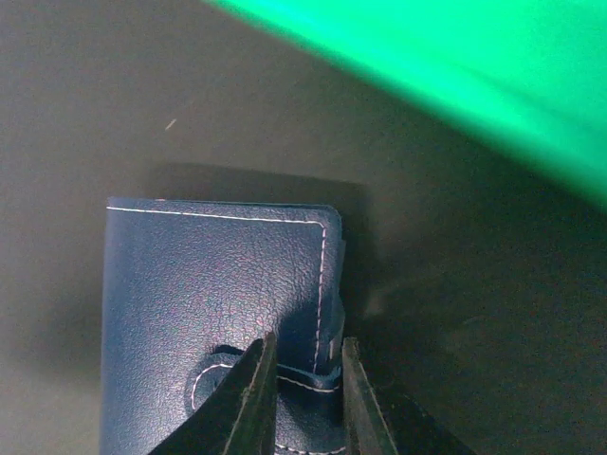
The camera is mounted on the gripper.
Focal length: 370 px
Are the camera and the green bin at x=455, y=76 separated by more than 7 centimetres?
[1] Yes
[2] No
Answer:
[1] Yes
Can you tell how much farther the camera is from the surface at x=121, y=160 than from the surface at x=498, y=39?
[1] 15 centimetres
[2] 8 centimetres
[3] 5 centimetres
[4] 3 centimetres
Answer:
[3] 5 centimetres
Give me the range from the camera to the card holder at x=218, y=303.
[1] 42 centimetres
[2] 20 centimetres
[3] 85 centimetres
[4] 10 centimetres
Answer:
[4] 10 centimetres
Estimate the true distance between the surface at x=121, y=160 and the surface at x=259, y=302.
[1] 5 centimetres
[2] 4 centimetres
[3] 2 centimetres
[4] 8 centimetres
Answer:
[4] 8 centimetres
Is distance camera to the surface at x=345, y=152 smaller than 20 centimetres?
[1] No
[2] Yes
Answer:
[2] Yes
